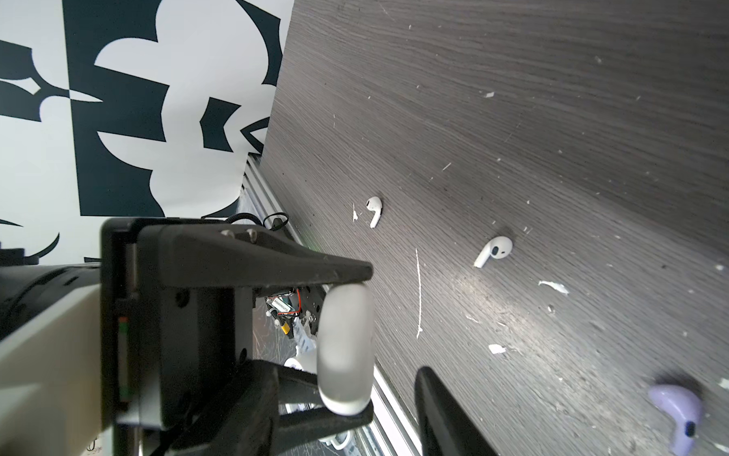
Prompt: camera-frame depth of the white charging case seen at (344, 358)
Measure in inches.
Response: The white charging case seen at (344, 358) sits about 3.8 in away.

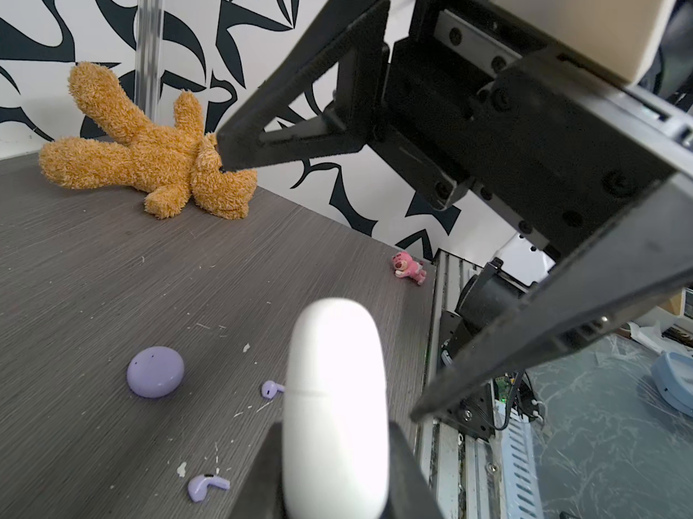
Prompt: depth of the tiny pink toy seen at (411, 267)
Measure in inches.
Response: The tiny pink toy seen at (411, 267) sits about 25.4 in away.

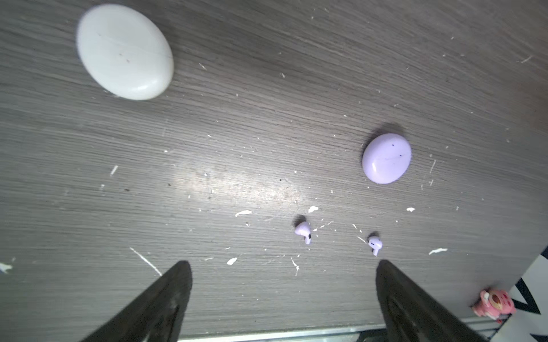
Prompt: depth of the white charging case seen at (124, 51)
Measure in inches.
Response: The white charging case seen at (124, 51) sits about 4.5 in away.

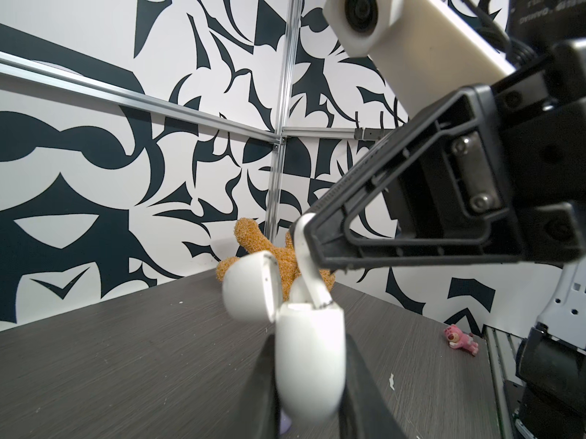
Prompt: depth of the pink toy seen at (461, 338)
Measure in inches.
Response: The pink toy seen at (461, 338) sits about 20.1 in away.

